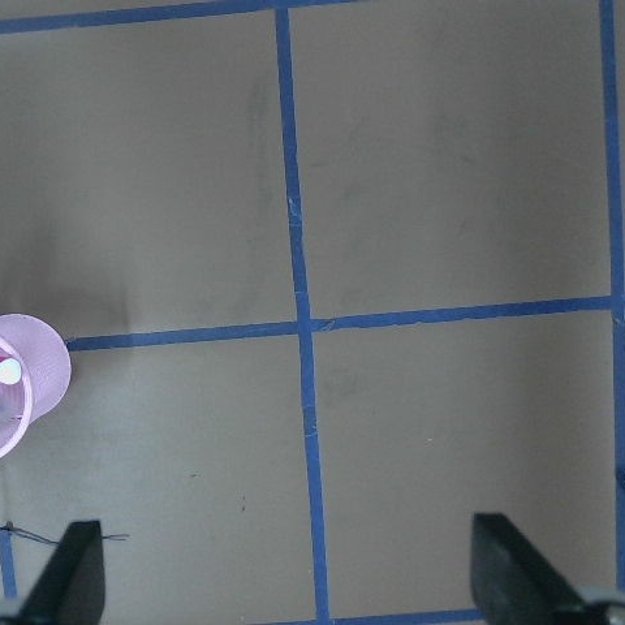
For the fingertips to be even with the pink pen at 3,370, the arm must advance 0.200 m.
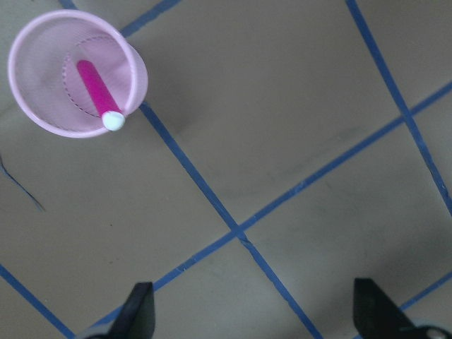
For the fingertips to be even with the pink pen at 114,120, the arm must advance 0.081 m.
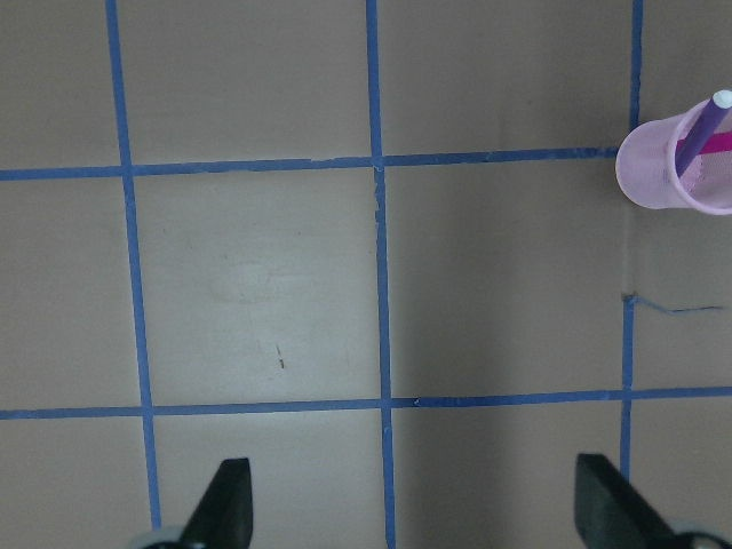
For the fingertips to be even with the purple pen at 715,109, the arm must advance 0.247 m.
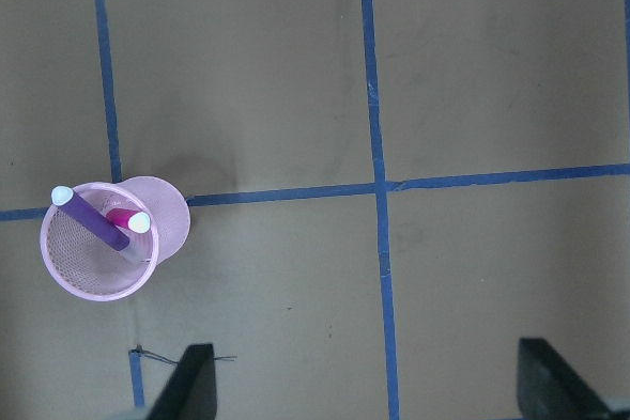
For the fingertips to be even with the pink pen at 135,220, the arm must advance 0.204 m.
